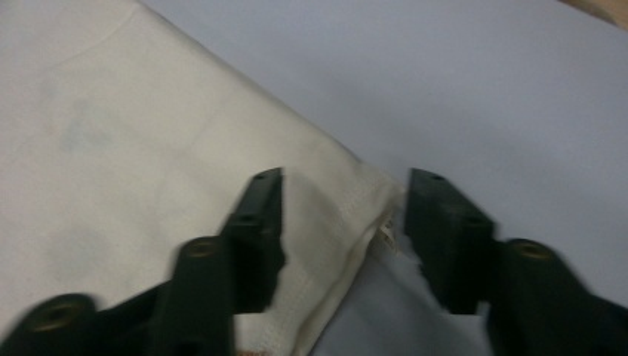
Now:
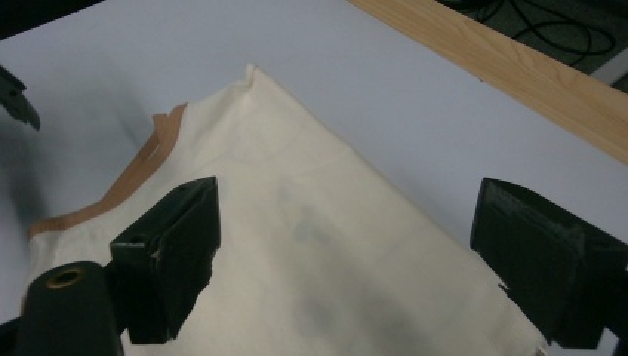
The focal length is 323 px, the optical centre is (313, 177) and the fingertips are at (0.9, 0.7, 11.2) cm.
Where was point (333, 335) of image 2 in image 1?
[106, 270]
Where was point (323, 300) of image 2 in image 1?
[94, 223]
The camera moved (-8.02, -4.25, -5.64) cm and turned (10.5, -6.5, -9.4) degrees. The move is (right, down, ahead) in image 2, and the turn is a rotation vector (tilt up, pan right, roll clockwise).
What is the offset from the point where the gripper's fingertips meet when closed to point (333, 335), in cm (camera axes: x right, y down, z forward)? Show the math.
Same point in image 1: (106, 270)
Lens distortion: small
Without the rotation = (106, 270) rotated by (-10.5, 6.5, 9.4) degrees = (127, 296)
Parallax in x = 127 − 333 = -206 px
Pixels from centre = 127 − 313 = -186 px
Depth = (focal length × move right − pixels from centre × move ahead) / parallax = (323 × (-8.02) − (-186) × (-5.64)) / (-206) = (-2590.46 − 1049.04) / (-206) = -3639.5 / (-206) = 17.7 cm
Right of the camera = (x − centre x) × depth / focal length = (333 − 313) × 17.7 / 323 = 1.1 cm
Down from the camera = (y − centre y) × depth / focal length = (335 − 177) × 17.7 / 323 = 8.7 cm
From the fingertips = (right, down, depth) − fingertips = (1.1, 8.7, 17.7) − (0.9, 0.7, 11.2) = (0.2, 8.0, 6.5) cm
Between the fingers? no
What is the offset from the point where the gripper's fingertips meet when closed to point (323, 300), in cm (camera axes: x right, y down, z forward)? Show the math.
Same point in image 1: (94, 223)
Lens distortion: small
Without the rotation = (94, 223) rotated by (-10.5, 6.5, 9.4) degrees = (129, 247)
Parallax in x = 129 − 323 = -194 px
Pixels from centre = 129 − 313 = -184 px
Depth = (focal length × move right − pixels from centre × move ahead) / parallax = (323 × (-8.02) − (-184) × (-5.64)) / (-194) = (-2590.46 − 1037.76) / (-194) = -3628.22 / (-194) = 18.7 cm
Right of the camera = (x − centre x) × depth / focal length = (323 − 313) × 18.7 / 323 = 0.6 cm
Down from the camera = (y − centre y) × depth / focal length = (300 − 177) × 18.7 / 323 = 7.1 cm
From the fingertips = (right, down, depth) − fingertips = (0.6, 7.1, 18.7) − (0.9, 0.7, 11.2) = (-0.3, 6.4, 7.5) cm
Between the fingers? no
